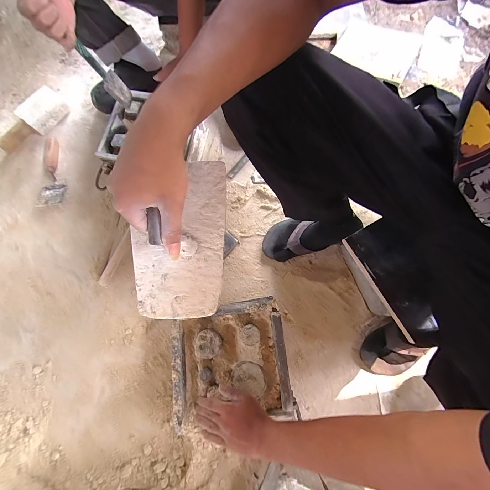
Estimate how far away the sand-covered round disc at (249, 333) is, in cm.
51.3
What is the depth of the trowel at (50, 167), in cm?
73.7
